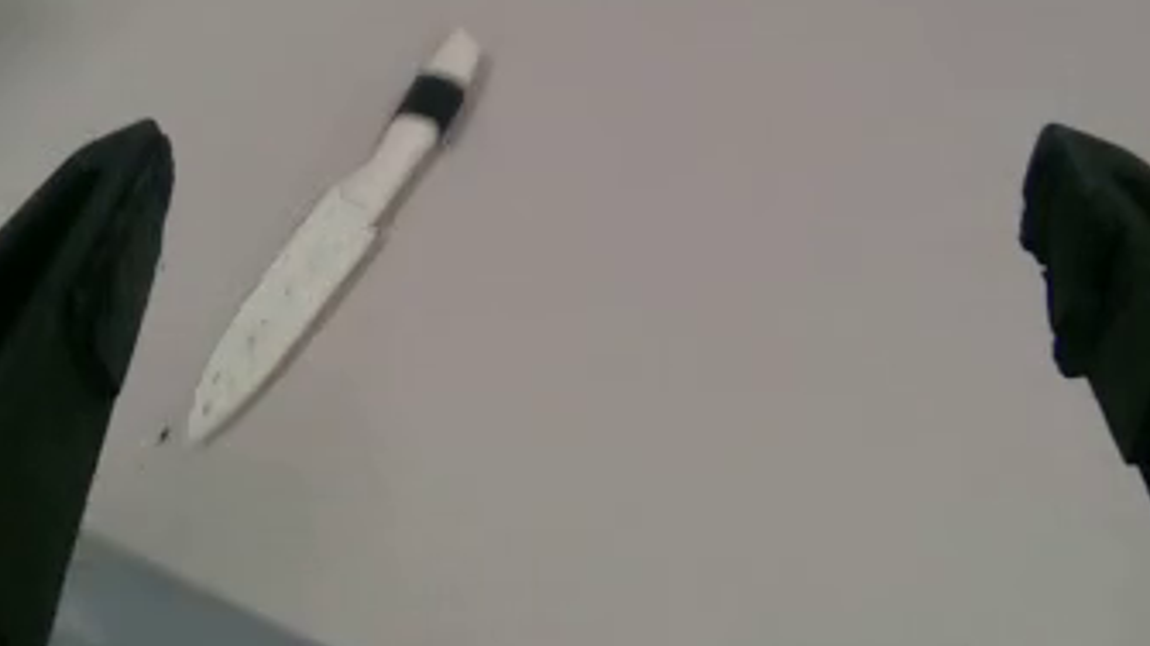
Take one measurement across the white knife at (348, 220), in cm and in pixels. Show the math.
Actual span ~ 18.9 cm
Edge pixels: (188, 435), (478, 48)
Span in pixels = sqrt((478 - 188)**2 + (435 - 48)**2) = 484 px
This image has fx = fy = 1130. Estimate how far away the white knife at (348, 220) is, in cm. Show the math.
Distance from the camera = focal length * actual span / span in pixels = 1130 * 18.9 / 484 = 44.1 cm
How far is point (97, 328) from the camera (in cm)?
10.1
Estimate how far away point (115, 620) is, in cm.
37.3
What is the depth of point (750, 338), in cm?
40.3
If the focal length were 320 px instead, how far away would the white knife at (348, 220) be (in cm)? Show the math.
Distance from the camera = focal length * actual span / span in pixels = 320 * 18.9 / 484 = 12.5 cm
